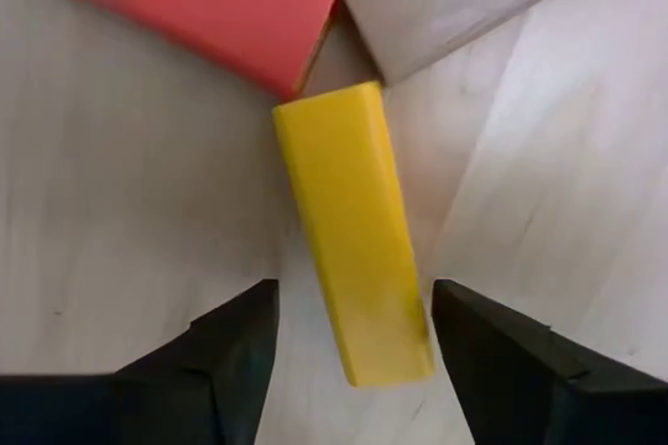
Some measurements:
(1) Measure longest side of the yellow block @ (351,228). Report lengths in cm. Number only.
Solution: 7.2
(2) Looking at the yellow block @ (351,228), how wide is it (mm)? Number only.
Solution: 22
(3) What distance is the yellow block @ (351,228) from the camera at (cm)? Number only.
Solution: 8.9
